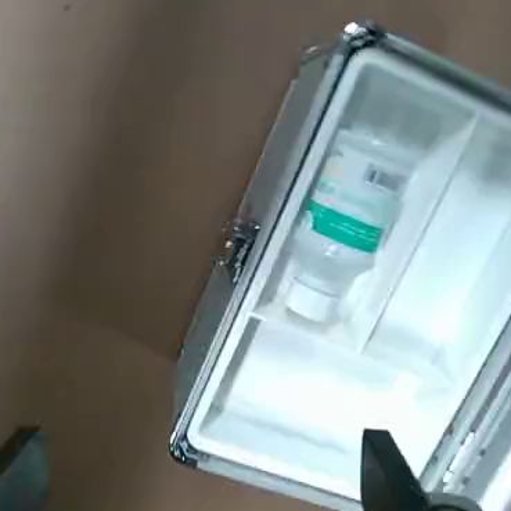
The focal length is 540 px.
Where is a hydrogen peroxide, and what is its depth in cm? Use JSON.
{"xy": [344, 219], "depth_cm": 26.6}
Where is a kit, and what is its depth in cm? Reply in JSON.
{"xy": [413, 298], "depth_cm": 32.6}
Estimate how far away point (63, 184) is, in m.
0.374
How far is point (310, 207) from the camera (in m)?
0.275
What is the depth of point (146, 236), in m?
0.387
